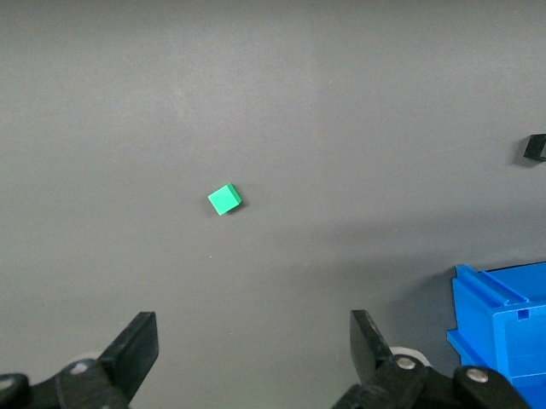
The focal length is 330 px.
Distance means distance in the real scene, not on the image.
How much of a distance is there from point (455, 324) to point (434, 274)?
0.10 meters

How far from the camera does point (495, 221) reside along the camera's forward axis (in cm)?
52.6

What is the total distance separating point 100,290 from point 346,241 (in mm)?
434

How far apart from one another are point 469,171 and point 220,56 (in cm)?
42.6

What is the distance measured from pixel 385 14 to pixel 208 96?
289 millimetres

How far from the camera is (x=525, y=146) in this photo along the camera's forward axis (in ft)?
1.66

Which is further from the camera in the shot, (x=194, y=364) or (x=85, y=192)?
(x=194, y=364)

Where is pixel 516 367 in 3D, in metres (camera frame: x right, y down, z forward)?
(0.405, 0.269, 0.552)

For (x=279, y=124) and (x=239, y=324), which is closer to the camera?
(x=279, y=124)

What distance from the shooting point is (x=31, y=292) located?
0.58m

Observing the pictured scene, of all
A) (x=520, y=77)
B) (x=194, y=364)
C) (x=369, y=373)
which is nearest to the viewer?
(x=369, y=373)

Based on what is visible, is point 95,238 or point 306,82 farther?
point 95,238

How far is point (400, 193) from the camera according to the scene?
1.722ft

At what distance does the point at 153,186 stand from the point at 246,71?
0.24m

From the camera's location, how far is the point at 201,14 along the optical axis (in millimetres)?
493

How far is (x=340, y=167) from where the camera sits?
522mm

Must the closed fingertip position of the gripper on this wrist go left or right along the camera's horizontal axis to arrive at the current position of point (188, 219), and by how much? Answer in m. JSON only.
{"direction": "left", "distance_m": 0.133}

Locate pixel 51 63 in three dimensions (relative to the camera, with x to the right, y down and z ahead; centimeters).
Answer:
(-35.2, -22.8, 51.4)

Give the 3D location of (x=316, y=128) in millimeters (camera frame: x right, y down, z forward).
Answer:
(64, -124, 514)

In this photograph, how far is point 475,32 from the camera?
1.580ft

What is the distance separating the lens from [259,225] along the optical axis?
544 millimetres

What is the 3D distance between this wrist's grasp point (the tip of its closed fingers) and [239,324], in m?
0.43

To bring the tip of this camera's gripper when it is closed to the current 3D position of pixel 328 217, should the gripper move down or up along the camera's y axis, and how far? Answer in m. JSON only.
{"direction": "up", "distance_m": 0.047}

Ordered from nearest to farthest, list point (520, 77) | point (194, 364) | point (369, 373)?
point (369, 373) < point (520, 77) < point (194, 364)

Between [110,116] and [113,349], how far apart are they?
0.50 metres

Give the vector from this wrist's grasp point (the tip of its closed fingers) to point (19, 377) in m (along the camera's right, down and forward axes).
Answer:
(-0.068, -0.010, -0.064)

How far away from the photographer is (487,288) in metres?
0.44
